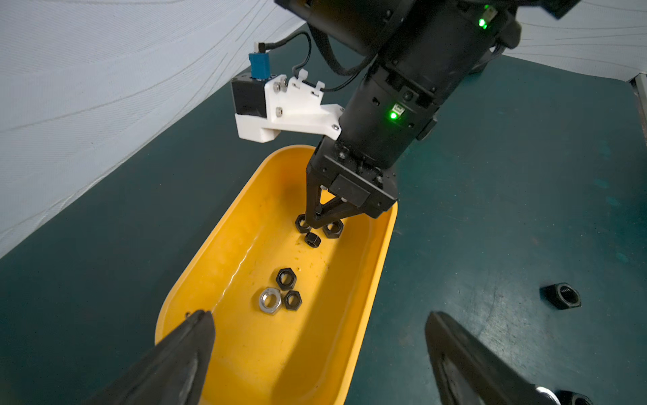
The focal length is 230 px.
Always grabbing the leftmost remaining item in view, which of the silver nut at pixel x=270, y=291 or the larger black nut at pixel x=562, y=296 gets picked second? Answer: the larger black nut
Swiping the silver nut at pixel x=270, y=291 away from the gripper: left or right, from the camera's view? Answer: left
